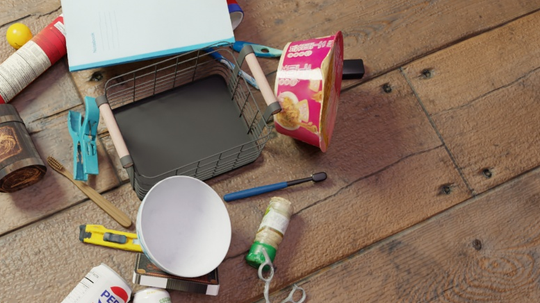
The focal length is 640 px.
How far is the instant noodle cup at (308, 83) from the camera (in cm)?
96.4
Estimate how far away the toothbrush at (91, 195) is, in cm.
97.2
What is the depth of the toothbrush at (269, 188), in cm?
99.6
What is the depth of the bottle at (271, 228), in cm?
96.3
